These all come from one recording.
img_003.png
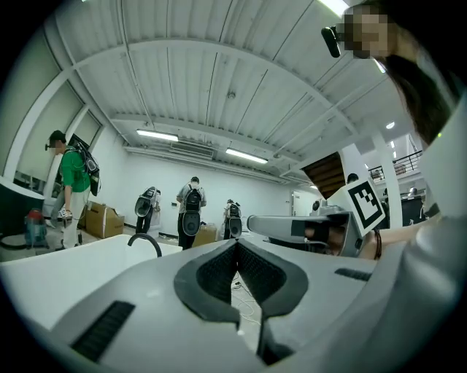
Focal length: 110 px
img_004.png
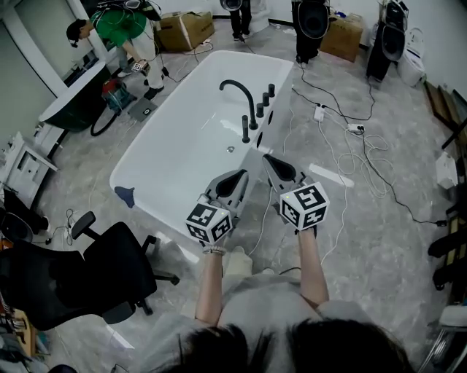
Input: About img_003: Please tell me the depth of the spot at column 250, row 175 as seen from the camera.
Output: 4.15 m
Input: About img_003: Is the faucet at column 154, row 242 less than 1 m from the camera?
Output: yes
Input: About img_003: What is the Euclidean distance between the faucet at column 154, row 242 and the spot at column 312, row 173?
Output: 4.23 m
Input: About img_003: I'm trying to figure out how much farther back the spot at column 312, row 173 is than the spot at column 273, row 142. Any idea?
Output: 0.56 m
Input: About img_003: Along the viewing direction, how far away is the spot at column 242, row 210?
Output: 3.93 m
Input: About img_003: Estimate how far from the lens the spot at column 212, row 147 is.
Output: 3.07 m
